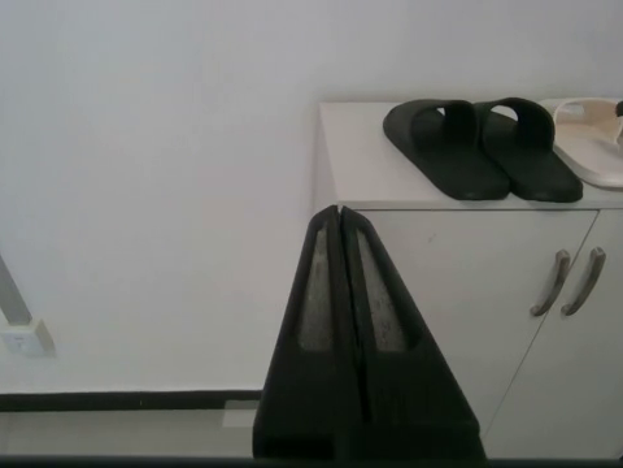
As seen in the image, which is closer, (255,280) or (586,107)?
(586,107)

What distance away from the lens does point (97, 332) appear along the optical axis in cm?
71.8

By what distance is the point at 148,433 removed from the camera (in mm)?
809

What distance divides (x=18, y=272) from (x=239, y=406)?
0.47 m

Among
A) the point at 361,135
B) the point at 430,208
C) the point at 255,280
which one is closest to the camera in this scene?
the point at 430,208

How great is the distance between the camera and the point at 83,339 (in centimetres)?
72.7

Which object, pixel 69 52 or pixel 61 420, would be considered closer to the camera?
pixel 69 52

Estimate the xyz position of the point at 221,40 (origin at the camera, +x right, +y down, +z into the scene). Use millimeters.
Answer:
(-101, -215, 473)

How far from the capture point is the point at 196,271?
654 millimetres

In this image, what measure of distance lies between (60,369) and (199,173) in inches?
19.89

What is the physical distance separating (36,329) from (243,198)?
429mm

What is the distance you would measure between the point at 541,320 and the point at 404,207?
211 mm

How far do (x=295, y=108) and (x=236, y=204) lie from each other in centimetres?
15.7

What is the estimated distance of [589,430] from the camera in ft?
1.84

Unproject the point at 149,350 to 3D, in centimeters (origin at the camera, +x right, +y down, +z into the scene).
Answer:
(-29.0, 20.8, 75.3)

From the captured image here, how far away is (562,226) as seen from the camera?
13.63 inches

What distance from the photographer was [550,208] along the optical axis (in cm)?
33.3

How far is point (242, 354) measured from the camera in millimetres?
773

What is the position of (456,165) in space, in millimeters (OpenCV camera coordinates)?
(117, -55, 345)

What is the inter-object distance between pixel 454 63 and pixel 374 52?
9.9 centimetres

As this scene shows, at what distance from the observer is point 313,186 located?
580mm

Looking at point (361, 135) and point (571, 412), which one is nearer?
point (361, 135)

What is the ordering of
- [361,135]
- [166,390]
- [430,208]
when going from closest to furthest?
1. [430,208]
2. [361,135]
3. [166,390]
